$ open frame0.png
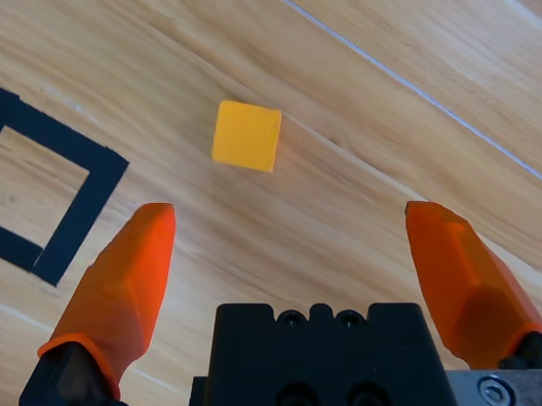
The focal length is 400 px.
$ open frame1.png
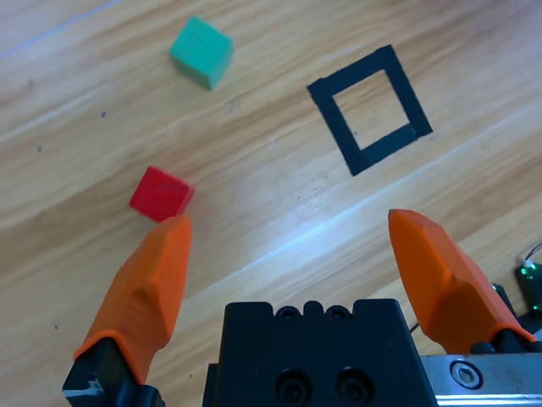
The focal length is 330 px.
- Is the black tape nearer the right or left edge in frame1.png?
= right
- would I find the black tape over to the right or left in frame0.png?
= left
